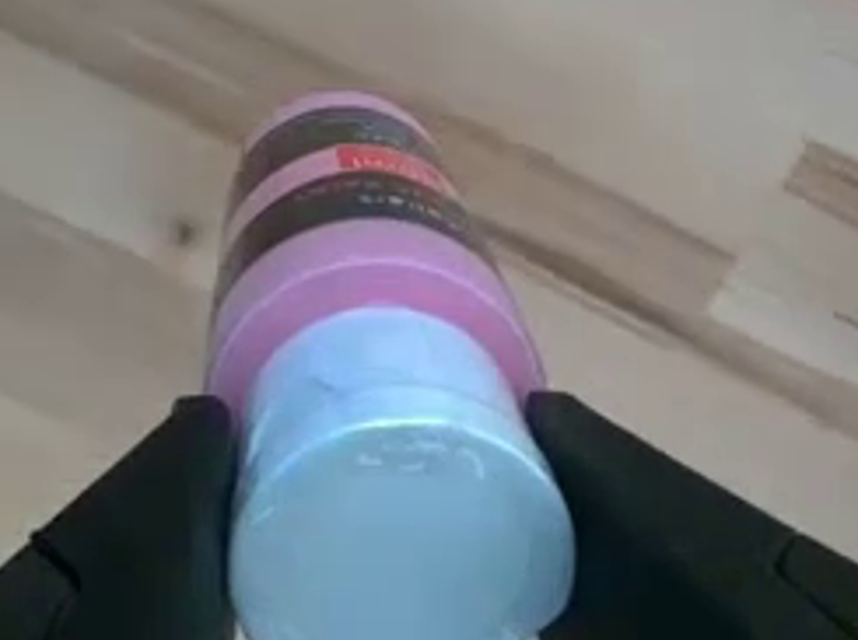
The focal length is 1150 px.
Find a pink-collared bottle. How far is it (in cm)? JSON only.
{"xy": [376, 368], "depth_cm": 9.3}
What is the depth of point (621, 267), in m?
0.250
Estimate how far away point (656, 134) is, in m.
0.243
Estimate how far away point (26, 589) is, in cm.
6.9
